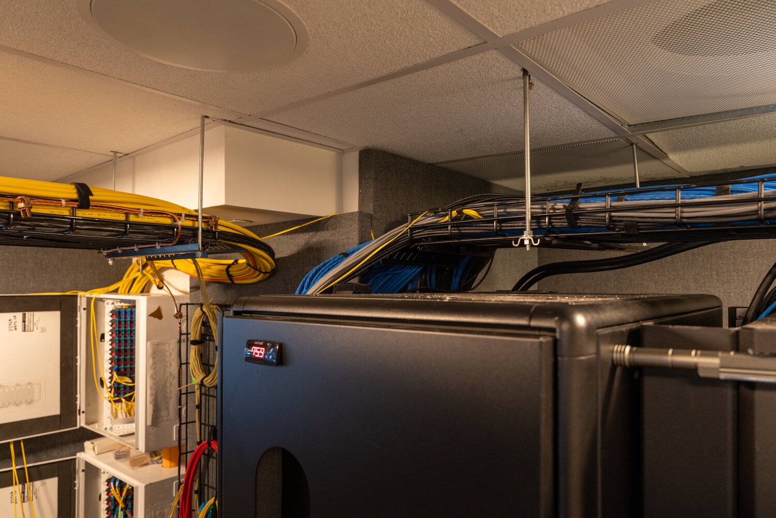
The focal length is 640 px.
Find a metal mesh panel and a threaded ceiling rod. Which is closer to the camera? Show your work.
Metal mesh panel: pixel (566, 167), depth ≈ 189.8 cm
Threaded ceiling rod: pixel (201, 178), depth ≈ 149.6 cm
Compare the depths: 149.6 < 189.8
Closer: threaded ceiling rod
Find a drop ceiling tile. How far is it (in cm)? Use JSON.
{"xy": [446, 112], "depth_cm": 142.2}
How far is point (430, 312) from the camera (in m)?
0.716
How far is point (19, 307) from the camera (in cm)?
215.0
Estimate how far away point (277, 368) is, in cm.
79.1
